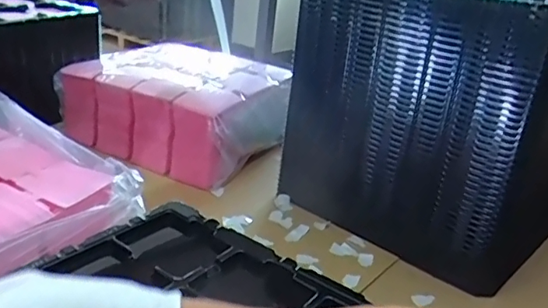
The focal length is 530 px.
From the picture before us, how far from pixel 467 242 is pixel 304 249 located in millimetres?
200

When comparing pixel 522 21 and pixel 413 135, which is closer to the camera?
pixel 522 21

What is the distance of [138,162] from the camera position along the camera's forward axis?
87.2 centimetres

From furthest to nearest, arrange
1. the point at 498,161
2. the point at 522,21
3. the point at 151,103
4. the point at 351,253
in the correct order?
1. the point at 151,103
2. the point at 351,253
3. the point at 498,161
4. the point at 522,21

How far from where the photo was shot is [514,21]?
539 mm

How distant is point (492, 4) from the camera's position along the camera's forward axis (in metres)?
0.55

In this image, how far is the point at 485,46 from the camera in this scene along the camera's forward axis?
56.8 centimetres

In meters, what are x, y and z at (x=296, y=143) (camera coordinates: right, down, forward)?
(0.034, -0.015, 0.778)

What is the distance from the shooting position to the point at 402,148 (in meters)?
0.65

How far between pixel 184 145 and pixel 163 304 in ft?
1.84

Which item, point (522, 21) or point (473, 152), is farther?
point (473, 152)

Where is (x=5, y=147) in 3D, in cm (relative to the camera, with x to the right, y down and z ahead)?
(-33.8, -0.8, 66.8)

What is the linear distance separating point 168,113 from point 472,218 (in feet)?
1.50

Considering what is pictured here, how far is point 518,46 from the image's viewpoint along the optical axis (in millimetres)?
531

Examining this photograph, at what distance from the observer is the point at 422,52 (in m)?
0.62

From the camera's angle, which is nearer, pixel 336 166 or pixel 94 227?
pixel 94 227

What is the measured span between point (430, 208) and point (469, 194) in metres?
0.05

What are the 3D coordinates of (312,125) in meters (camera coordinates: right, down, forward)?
(0.054, -0.040, 0.741)

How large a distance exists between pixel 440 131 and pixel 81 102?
59.9 cm

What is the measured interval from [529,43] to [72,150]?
534 millimetres

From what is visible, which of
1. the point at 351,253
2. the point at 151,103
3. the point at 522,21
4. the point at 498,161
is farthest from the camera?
the point at 151,103

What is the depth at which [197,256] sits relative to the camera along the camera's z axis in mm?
584

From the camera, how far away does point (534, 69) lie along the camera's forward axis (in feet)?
1.72
